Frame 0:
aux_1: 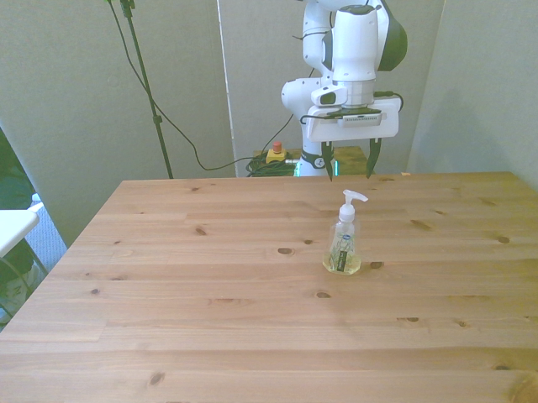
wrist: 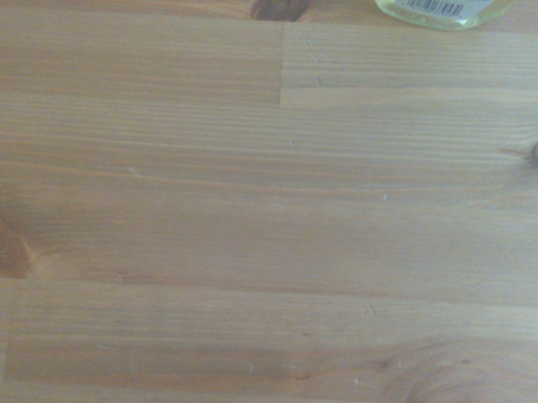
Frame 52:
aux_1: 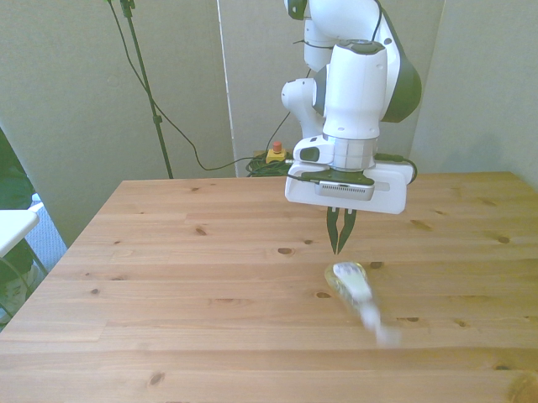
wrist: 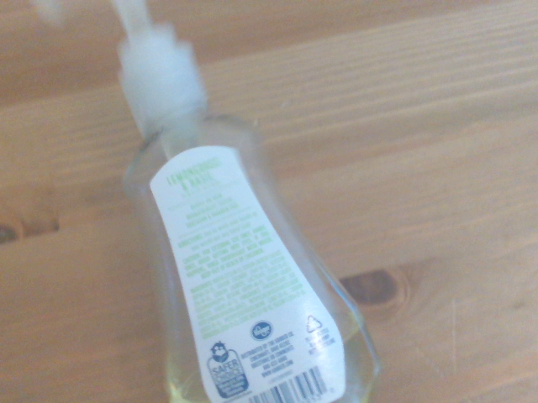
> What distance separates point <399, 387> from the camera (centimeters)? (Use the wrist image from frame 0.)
23.2
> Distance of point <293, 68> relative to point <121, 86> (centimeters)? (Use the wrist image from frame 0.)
8.7
